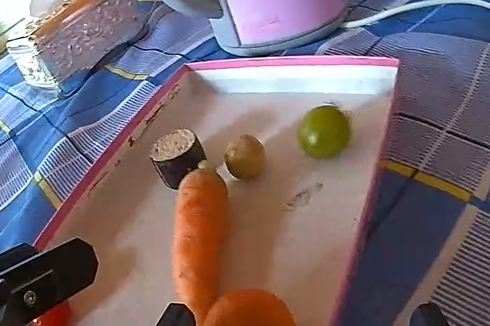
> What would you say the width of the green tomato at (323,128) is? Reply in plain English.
From the image, the width of the green tomato at (323,128) is estimated at 31 millimetres.
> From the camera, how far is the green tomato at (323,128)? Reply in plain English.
The camera sees the green tomato at (323,128) at a depth of 239 millimetres.
